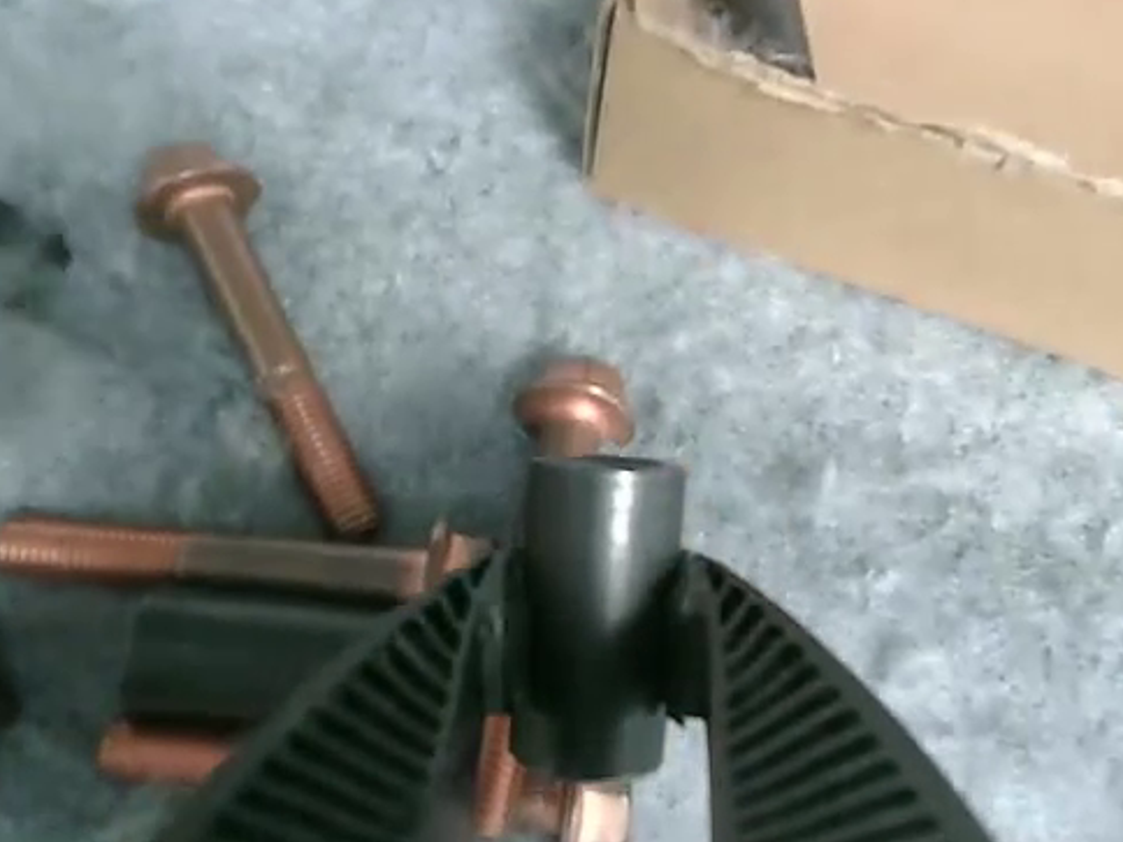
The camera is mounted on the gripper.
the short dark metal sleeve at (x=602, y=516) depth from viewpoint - 11.6 centimetres
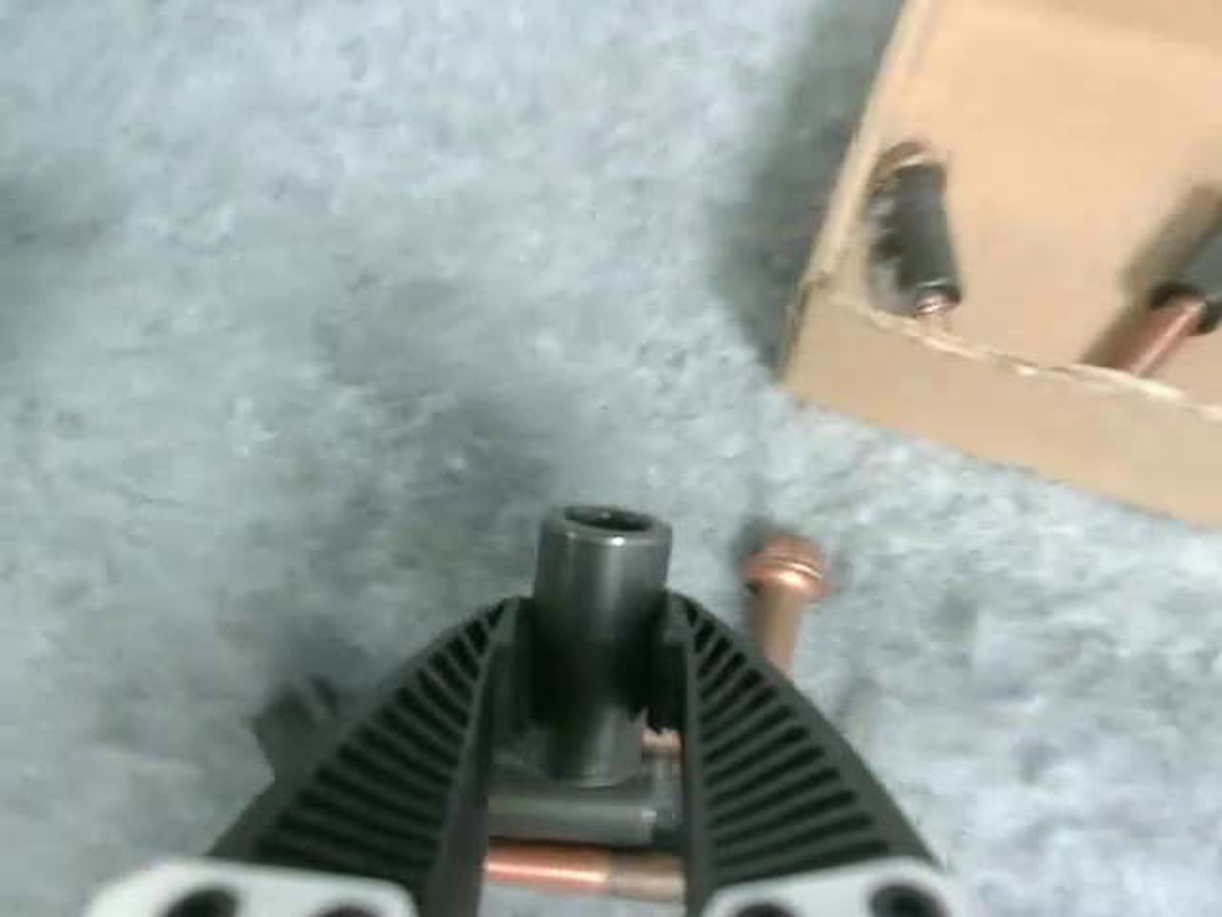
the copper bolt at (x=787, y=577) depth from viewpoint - 19.8 centimetres
